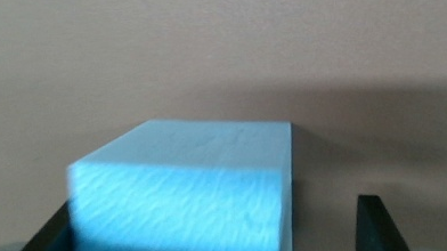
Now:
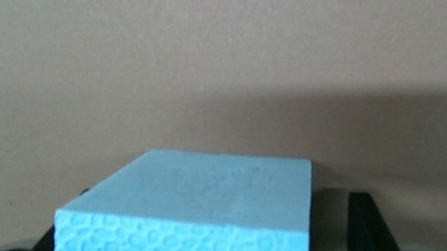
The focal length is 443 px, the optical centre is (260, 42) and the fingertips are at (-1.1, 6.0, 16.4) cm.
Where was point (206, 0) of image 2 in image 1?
out of view
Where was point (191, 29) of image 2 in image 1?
[201, 3]
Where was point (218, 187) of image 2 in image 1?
[208, 144]
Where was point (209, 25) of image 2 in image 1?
[217, 0]
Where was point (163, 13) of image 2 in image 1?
out of view
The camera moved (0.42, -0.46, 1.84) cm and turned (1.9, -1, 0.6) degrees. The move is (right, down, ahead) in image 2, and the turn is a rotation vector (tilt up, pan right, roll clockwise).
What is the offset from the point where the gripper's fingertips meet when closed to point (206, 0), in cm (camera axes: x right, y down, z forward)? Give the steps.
Match in image 1: out of view, so can't triangulate
Depth: about 15.7 cm
Right of the camera = (x - centre x) * depth / focal length = (206 - 260) * 15.7 / 443 = -1.9 cm
Down from the camera = (y - centre y) * depth / focal length = (0 - 42) * 15.7 / 443 = -1.5 cm
Offset = (right, down, depth) - fingertips = (-1.9, -1.5, 15.7) - (-1.1, 6.0, 16.4) = (-0.8, -7.5, -0.7) cm
Would closing now pinch that exact spot? no
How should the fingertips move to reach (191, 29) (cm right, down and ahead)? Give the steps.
Match in image 1: (201, 3)
Lens distortion: small
Without the rotation = (201, 3) rotated by (-1.9, 1, -0.6) degrees = (209, 18)
Parallax in x = 209 - 191 = 18 px
Pixels from centre = 209 - 260 = -51 px
Depth = (focal length * move right - pixels from centre * move ahead) / parallax = (443 * 0.42 - (-51) * 1.84) / 18 = (186.06 - (-93.84)) / 18 = 279.9 / 18 = 15.5 cm
Right of the camera = (x - centre x) * depth / focal length = (191 - 260) * 15.5 / 443 = -2.4 cm
Down from the camera = (y - centre y) * depth / focal length = (29 - 42) * 15.5 / 443 = -0.5 cm
Offset = (right, down, depth) - fingertips = (-2.4, -0.5, 15.5) - (-1.1, 6.0, 16.4) = (-1.3, -6.5, -0.9) cm
Would closing now pinch that exact spot? no
